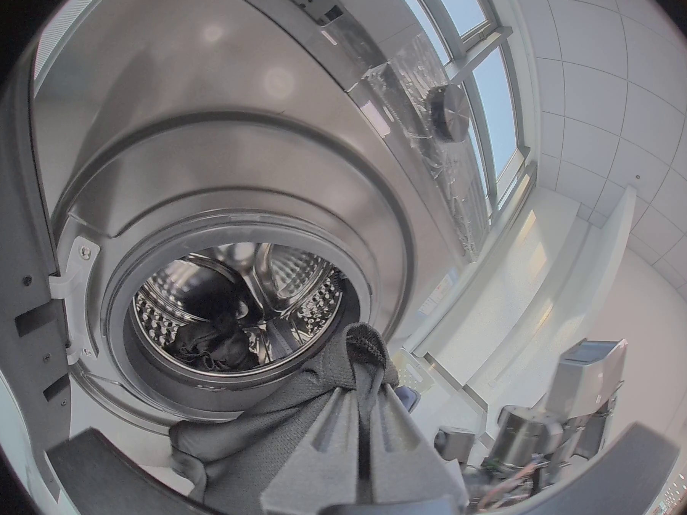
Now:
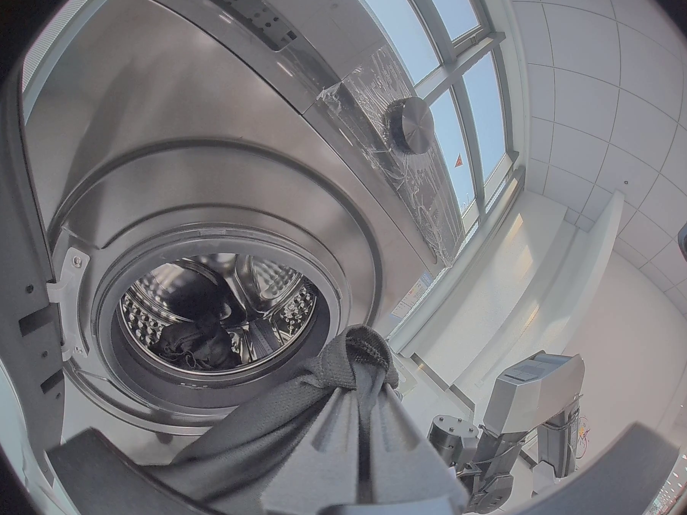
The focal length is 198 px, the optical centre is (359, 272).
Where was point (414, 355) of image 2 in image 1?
[426, 355]
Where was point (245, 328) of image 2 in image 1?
[262, 327]
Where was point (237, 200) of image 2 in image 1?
[271, 183]
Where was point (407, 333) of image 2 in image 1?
[421, 333]
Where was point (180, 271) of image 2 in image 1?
[196, 269]
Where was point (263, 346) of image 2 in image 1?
[282, 346]
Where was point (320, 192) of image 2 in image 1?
[359, 178]
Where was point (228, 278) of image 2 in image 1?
[246, 275]
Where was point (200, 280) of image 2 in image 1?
[216, 279]
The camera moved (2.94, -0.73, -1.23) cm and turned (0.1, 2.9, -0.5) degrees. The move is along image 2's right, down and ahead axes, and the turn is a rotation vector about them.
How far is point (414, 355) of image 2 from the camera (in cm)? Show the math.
Same point in image 1: (426, 355)
Lens distortion: small
With the camera's turn undone = (426, 355) rotated by (-0.1, -2.9, 0.5) degrees = (414, 355)
Parallax in x = 414 - 414 = 0 px, too small to triangulate
Depth by eye ≈ 227.2 cm
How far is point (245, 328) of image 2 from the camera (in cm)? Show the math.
Same point in image 1: (262, 327)
Lens distortion: too large to triangulate
Depth by eye ≈ 53.1 cm
